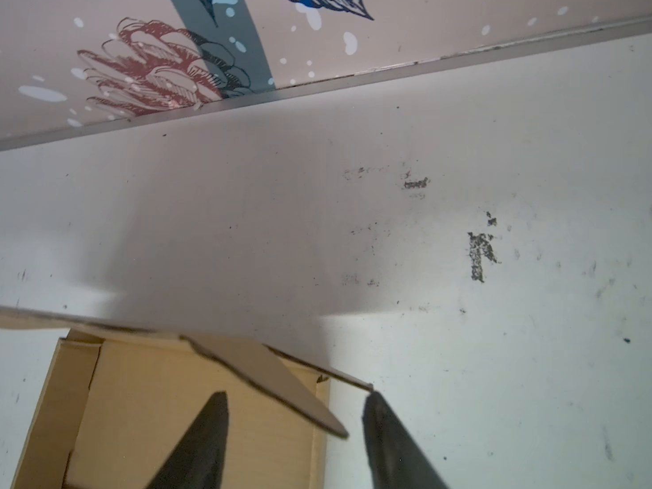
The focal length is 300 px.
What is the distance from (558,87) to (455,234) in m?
0.20

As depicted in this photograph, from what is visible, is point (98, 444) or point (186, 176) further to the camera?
point (186, 176)

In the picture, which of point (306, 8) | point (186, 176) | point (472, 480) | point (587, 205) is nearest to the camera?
point (472, 480)

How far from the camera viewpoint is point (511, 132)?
0.34m

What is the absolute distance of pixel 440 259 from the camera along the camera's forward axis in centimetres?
31.7

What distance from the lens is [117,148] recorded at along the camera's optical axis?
0.42m

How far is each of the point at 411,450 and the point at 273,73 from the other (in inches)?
17.76

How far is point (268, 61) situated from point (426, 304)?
1.161ft

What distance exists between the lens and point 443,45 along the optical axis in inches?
15.71

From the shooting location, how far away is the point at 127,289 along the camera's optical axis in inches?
13.96

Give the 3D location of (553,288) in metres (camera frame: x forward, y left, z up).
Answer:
(0.297, -0.204, -0.037)

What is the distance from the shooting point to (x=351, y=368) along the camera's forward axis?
0.976 ft

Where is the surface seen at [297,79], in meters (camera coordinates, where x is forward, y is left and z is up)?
(0.427, 0.043, 0.224)

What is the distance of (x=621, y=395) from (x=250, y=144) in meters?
0.43

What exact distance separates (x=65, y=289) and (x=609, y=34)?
0.72m

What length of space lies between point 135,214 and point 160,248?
0.07 m

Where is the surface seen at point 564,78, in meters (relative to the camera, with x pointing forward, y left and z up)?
(0.355, -0.260, 0.171)

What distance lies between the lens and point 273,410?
0.29 metres

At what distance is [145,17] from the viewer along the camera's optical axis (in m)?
0.34

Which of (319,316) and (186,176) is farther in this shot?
(186,176)

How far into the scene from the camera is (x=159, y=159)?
40.7 cm

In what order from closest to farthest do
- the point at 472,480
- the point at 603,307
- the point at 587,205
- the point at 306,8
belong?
the point at 472,480 → the point at 603,307 → the point at 587,205 → the point at 306,8
